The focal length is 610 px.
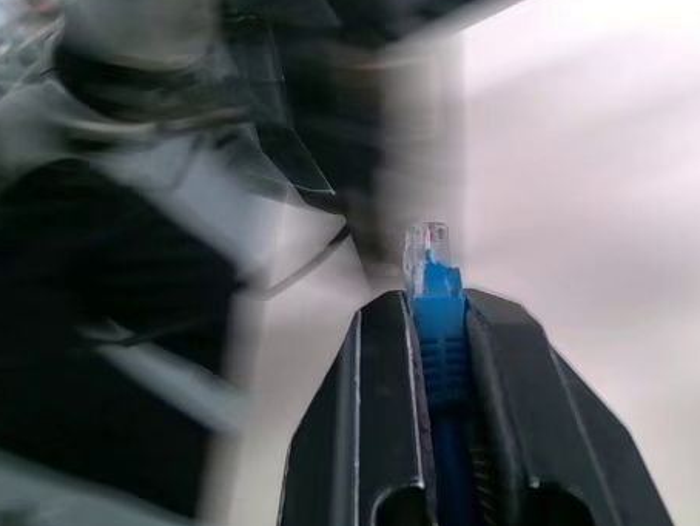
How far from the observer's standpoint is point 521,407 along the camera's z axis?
6.4 cm

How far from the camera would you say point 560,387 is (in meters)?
0.067

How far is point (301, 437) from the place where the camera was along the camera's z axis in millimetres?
67

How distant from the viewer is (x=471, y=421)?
0.075 meters

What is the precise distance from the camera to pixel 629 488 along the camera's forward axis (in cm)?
5.9

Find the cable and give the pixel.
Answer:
(438,370)

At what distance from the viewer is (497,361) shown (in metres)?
0.070
